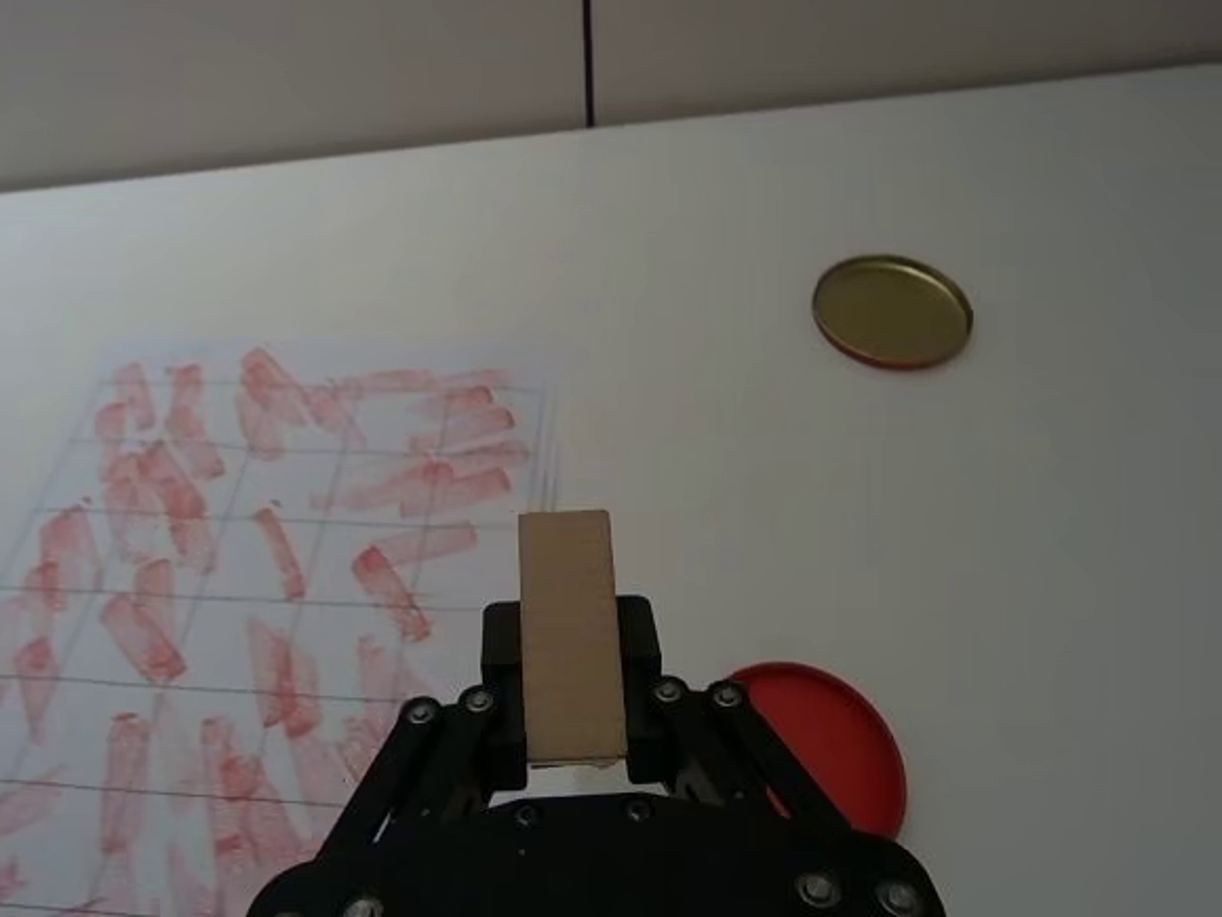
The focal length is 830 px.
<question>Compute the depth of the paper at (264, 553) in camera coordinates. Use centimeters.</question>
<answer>Approximately 30.2 cm.</answer>
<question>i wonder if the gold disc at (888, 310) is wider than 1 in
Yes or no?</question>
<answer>Yes.</answer>
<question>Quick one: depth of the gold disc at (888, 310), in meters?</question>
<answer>Approximately 0.350 m.</answer>
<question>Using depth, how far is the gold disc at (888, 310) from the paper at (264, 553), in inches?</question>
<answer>Approximately 10.6 in.</answer>
